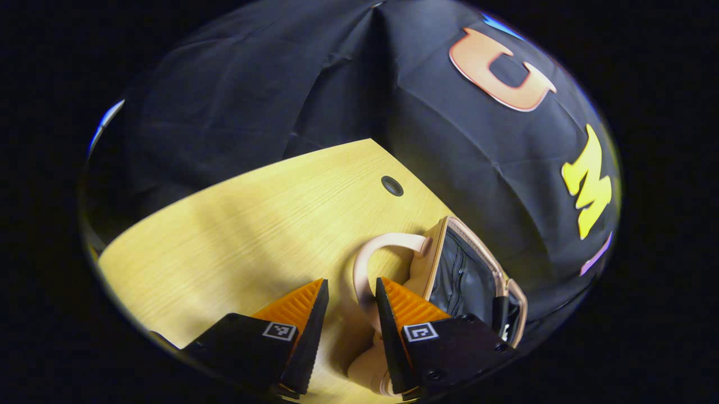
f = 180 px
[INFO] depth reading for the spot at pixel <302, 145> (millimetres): 509
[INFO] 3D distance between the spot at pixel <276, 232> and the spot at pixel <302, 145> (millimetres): 448
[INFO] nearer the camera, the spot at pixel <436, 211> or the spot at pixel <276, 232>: spot at pixel <276, 232>
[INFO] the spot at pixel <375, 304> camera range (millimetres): 120
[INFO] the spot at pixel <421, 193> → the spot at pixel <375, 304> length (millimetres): 311
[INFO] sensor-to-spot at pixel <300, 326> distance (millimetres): 65
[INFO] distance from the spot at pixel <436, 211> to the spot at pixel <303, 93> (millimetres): 434
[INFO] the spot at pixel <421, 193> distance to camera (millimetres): 379
